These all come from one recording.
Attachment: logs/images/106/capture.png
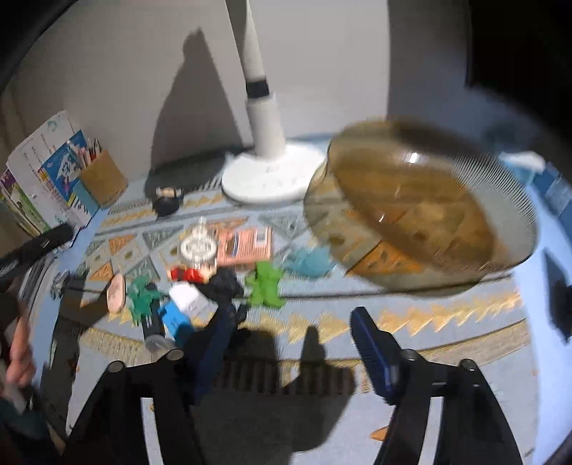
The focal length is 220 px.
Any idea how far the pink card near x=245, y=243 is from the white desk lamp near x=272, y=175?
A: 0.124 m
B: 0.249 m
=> A: 0.124 m
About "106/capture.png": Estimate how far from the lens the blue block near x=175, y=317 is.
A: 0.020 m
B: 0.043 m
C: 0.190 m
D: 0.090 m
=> C: 0.190 m
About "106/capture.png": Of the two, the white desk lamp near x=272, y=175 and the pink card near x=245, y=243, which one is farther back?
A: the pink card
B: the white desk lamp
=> B: the white desk lamp
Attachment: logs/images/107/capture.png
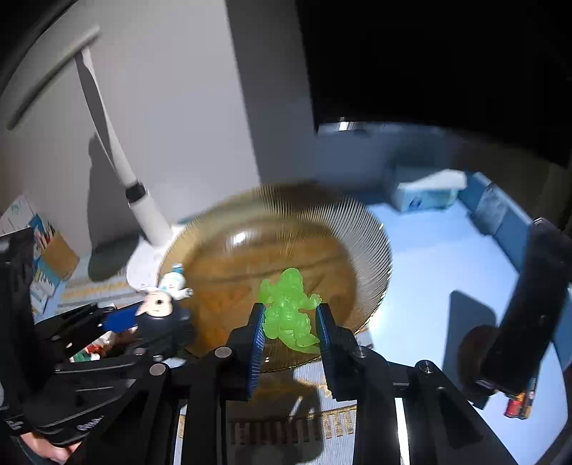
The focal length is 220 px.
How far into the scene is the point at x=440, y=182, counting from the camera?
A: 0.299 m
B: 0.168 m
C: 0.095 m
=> A: 0.299 m
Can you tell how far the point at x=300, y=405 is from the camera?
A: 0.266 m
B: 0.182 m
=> B: 0.182 m
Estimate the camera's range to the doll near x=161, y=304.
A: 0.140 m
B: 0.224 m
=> A: 0.140 m
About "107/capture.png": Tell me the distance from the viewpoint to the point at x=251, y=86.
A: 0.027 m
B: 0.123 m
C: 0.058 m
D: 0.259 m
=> D: 0.259 m
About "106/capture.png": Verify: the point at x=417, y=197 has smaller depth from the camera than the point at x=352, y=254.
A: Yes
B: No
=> B: No
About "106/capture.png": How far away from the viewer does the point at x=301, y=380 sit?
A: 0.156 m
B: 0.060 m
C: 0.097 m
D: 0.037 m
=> A: 0.156 m
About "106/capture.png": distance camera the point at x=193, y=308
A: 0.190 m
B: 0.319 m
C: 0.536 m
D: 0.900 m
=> A: 0.190 m
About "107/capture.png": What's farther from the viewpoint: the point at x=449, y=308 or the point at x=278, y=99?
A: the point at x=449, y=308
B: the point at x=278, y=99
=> B: the point at x=278, y=99
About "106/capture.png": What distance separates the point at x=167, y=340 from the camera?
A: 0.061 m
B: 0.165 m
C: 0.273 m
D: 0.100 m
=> B: 0.165 m
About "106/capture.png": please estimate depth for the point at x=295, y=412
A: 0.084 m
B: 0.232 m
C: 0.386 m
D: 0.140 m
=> D: 0.140 m
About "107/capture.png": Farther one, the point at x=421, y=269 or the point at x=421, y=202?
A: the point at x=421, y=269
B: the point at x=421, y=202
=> B: the point at x=421, y=202
